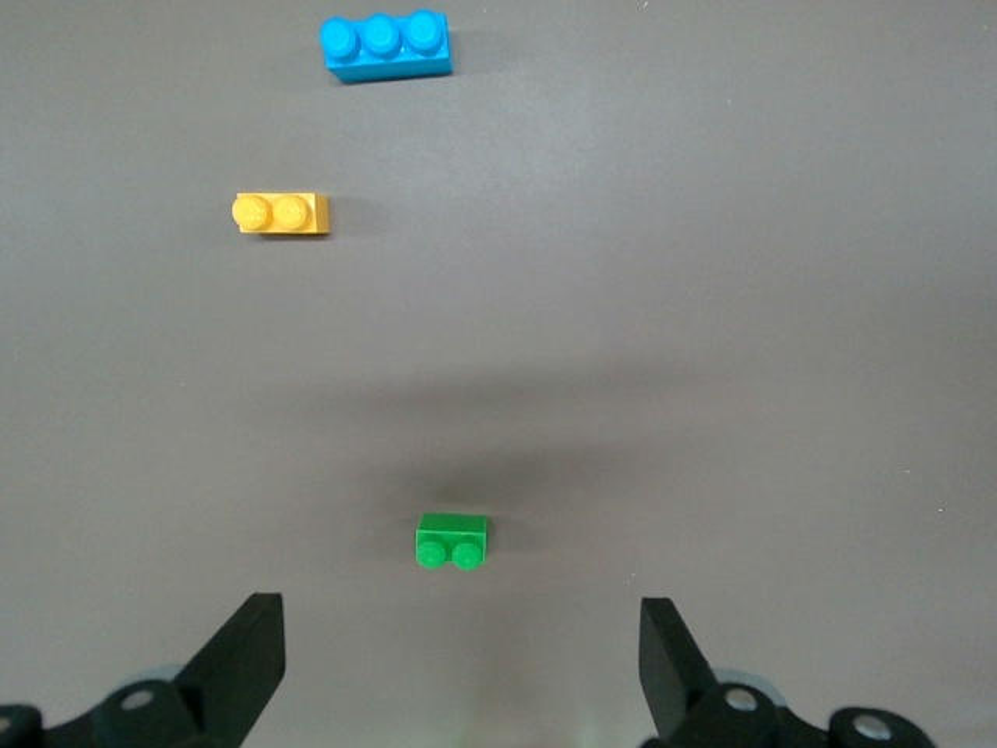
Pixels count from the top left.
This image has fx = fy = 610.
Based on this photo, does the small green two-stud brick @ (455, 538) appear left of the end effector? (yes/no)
yes
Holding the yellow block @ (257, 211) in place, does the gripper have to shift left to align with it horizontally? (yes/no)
yes
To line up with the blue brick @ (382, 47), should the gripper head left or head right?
left
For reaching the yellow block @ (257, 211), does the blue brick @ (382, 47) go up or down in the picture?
down
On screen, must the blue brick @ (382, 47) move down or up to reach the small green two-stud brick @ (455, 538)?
down
